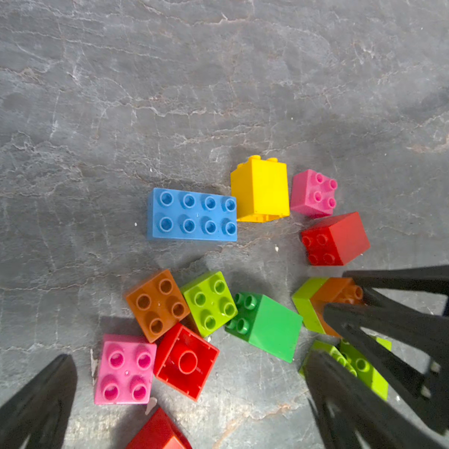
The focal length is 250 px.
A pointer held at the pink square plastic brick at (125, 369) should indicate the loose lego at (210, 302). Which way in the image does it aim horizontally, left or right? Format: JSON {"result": "right"}
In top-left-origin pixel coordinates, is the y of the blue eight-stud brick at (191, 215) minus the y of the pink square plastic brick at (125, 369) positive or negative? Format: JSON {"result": "negative"}
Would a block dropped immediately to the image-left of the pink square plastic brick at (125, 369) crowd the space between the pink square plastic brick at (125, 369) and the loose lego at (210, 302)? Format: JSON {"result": "no"}
